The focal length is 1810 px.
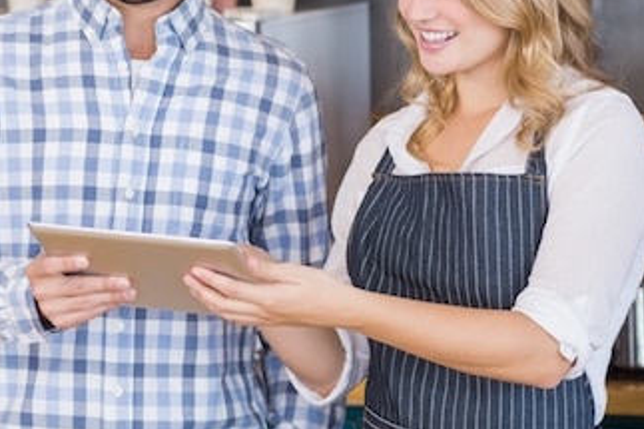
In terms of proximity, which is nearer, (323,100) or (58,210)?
(58,210)

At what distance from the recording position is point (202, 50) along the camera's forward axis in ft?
7.47

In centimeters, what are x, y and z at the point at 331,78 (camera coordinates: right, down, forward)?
(2, -26, 345)

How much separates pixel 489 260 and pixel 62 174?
540 millimetres

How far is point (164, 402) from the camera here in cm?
222

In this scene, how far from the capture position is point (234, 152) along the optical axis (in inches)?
89.0

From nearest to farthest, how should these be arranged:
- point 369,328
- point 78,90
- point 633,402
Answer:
point 369,328
point 78,90
point 633,402

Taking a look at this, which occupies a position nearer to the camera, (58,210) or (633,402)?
(58,210)

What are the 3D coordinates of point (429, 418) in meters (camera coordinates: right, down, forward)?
(0.12, 0.23, 2.09)

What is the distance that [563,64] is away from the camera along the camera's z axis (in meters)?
2.09

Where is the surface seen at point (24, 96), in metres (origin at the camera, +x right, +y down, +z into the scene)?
(-0.37, -0.15, 2.24)

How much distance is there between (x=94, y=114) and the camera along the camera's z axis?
2.23 meters

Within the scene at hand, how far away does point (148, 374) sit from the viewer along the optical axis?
222 cm

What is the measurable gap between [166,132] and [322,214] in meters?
0.24

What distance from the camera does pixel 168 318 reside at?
7.34 feet

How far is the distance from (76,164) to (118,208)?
0.07 meters

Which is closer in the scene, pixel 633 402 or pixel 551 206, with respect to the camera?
pixel 551 206

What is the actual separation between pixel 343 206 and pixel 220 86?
23cm

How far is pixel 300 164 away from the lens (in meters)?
2.31

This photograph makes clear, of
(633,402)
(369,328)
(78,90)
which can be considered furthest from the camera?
(633,402)

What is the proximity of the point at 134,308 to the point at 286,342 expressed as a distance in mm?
235

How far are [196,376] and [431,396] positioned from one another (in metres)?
0.32

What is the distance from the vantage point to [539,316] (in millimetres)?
1883
